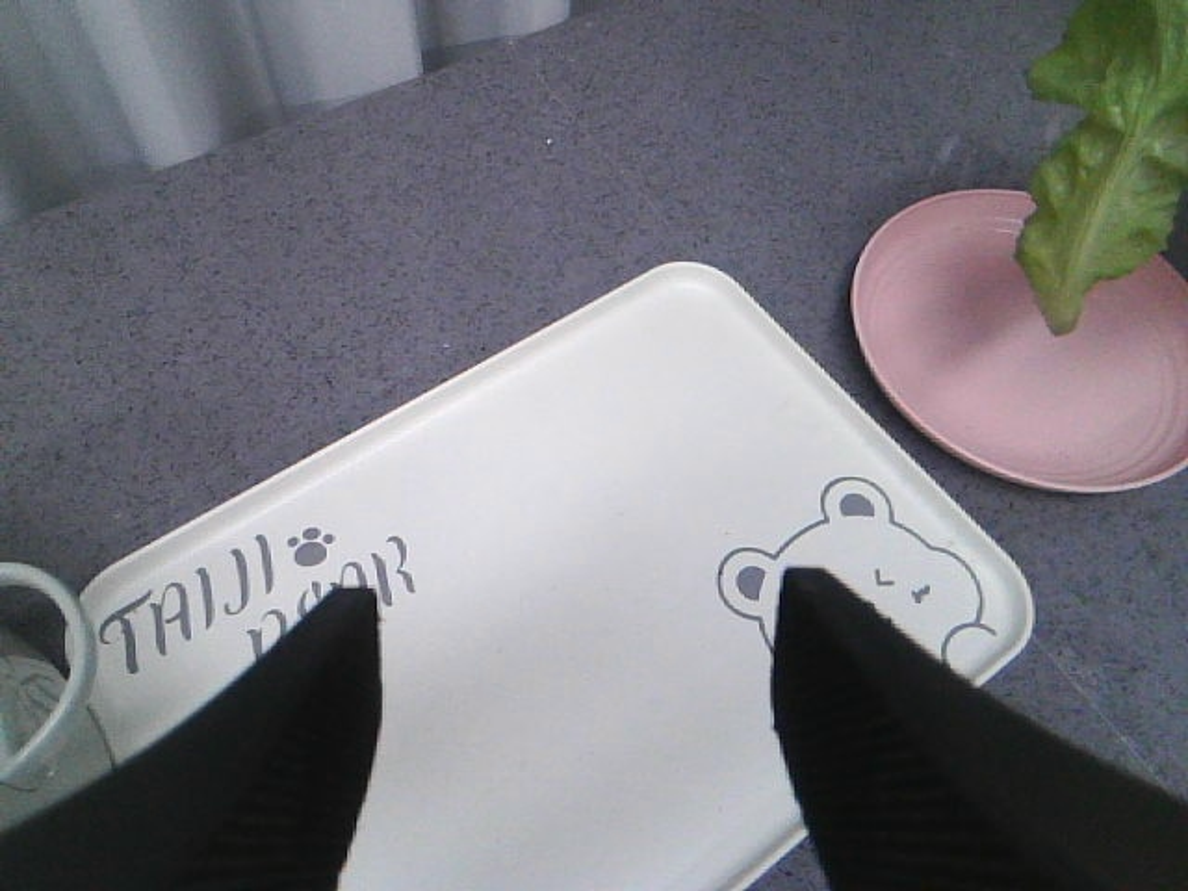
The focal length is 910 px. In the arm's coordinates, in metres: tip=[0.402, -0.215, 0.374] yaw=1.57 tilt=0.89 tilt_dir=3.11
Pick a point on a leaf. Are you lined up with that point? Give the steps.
Leaf: at (1107, 186)
Going straight down, the gripper lands at: (526, 825)
Offset right in the picture ≈ 0.234 m
Offset up in the picture ≈ 0.236 m
Picture right, in the arm's axes = (cos(yaw), sin(yaw)) = (cos(1.57), sin(1.57)) = (0.001, 1.000)
Picture up, in the arm's axes = (-sin(yaw), cos(yaw)) = (-1.000, 0.001)
Move = offset right × picture right + offset up × picture up = 0.234 × (0.001, 1.000) + 0.236 × (-1.000, 0.001) = (-0.236, 0.234) m
Target = tip + move = (0.402, -0.215) + (-0.236, 0.234) = (0.166, 0.019) m
Distance to move = √((-0.236)² + 0.234²) = 0.332 m
Lined up (within 0.02 m)? 0.332 ≥ 0.02, so no
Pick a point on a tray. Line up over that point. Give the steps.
Tray: at (570, 524)
Going straight down, the gripper lands at: (526, 825)
Offset right in the picture ≈ 0.018 m
Offset up in the picture ≈ 0.131 m
Picture right, in the arm's axes = (cos(yaw), sin(yaw)) = (cos(1.57), sin(1.57)) = (0.001, 1.000)
Picture up, in the arm's axes = (-sin(yaw), cos(yaw)) = (-1.000, 0.001)
Move = offset right × picture right + offset up × picture up = 0.018 × (0.001, 1.000) + 0.131 × (-1.000, 0.001) = (-0.131, 0.018) m
Target = tip + move = (0.402, -0.215) + (-0.131, 0.018) = (0.271, -0.197) m
Distance to move = √((-0.131)² + 0.018²) = 0.132 m
Already lined up (within 0.02 m)? 0.132 ≥ 0.02, so no
